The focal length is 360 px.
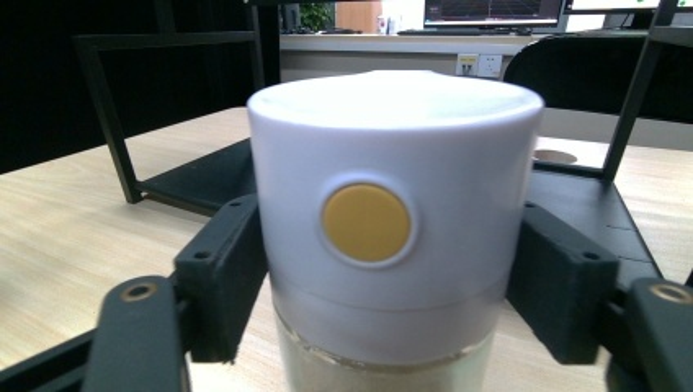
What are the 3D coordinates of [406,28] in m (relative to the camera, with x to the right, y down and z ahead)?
(0.306, -0.856, 1.811)

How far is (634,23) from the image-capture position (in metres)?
1.458

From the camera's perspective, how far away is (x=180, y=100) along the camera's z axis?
1548mm

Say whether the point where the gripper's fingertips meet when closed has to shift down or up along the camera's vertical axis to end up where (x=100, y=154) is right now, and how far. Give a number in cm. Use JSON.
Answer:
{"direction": "up", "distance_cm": 5.8}

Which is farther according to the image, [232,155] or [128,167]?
[232,155]

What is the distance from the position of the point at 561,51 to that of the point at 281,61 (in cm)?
137.3

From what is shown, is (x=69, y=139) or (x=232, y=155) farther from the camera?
(x=69, y=139)

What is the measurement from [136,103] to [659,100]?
1605mm

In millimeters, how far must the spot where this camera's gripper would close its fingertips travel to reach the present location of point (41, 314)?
201

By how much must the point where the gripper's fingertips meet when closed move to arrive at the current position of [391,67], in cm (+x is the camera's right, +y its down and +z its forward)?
(19.6, -58.7, 149.5)

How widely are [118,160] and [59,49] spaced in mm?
1135

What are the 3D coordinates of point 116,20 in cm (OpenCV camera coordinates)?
(-80.5, -61.7, 123.8)

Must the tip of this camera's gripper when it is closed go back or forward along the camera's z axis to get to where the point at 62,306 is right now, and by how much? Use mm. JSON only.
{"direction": "forward", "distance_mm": 86}

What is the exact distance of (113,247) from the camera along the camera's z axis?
255mm

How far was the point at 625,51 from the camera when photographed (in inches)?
28.84

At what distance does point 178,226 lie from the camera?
286 millimetres

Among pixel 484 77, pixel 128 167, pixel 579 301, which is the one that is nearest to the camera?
pixel 579 301

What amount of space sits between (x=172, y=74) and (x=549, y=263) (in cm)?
169.8

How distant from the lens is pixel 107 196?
328 mm

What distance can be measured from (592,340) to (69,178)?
446 millimetres

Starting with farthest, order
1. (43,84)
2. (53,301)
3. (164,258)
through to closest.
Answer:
(43,84) > (164,258) > (53,301)

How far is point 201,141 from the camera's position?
0.505m

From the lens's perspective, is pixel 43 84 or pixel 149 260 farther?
pixel 43 84

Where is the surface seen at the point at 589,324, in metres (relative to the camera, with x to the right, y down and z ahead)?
(0.048, 0.025, 0.069)

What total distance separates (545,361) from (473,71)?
58.03 inches

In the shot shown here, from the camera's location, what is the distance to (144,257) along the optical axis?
24.6 cm

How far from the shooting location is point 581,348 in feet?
0.231
